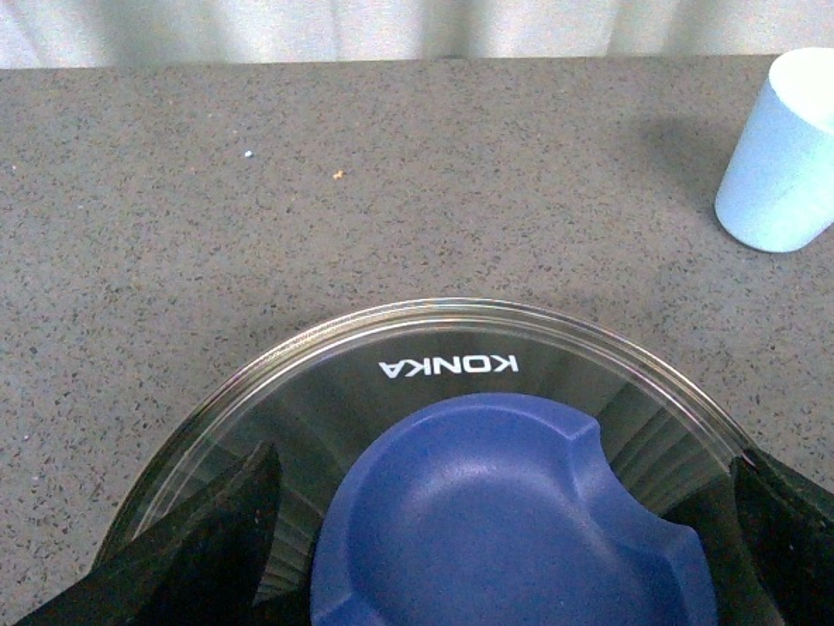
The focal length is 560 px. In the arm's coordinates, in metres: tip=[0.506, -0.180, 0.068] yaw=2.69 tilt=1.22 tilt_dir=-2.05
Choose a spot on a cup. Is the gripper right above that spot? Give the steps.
Cup: at (822, 137)
Where the gripper would land: (499, 465)
Gap right in the picture ≈ 0.157 m
Gap up in the picture ≈ 0.181 m
Picture right, in the arm's axes = (cos(yaw), sin(yaw)) = (cos(2.69), sin(2.69)) = (-0.900, 0.436)
Picture up, in the arm's axes = (-sin(yaw), cos(yaw)) = (-0.436, -0.900)
Move = gap right × picture right + gap up × picture up = 0.157 × (-0.900, 0.436) + 0.181 × (-0.436, -0.900) = (-0.220, -0.094) m
Target = tip + move = (0.506, -0.180) + (-0.220, -0.094) = (0.286, -0.274) m
Length of the move = √((-0.220)² + (-0.094)²) = 0.239 m
Lined up (within 0.02 m)? 0.239 ≥ 0.02, so no
